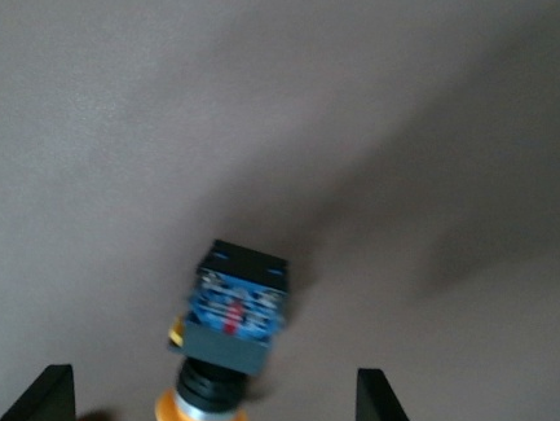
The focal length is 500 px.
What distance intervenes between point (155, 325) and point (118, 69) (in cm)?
11.1

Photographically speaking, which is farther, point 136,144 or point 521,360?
point 521,360

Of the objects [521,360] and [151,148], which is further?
[521,360]

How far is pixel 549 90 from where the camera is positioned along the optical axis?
0.602 ft

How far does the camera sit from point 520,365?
0.218 metres

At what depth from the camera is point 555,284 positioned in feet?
0.677

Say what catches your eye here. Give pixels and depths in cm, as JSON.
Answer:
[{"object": "button", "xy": [226, 340], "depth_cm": 18.5}]

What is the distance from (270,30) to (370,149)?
58 mm

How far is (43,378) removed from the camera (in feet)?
0.444

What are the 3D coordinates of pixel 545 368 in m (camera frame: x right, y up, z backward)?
(0.112, -0.067, -0.218)

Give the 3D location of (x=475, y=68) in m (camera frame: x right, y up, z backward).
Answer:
(0.070, 0.051, -0.182)

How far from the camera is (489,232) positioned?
20.1 cm

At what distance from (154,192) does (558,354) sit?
0.595 feet

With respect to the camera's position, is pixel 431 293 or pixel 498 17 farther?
pixel 431 293

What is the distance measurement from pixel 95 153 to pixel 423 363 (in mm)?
165

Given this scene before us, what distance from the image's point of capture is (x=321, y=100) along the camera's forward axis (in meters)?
0.188

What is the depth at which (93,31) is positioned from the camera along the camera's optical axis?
185 mm

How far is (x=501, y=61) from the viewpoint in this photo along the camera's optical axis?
0.595ft
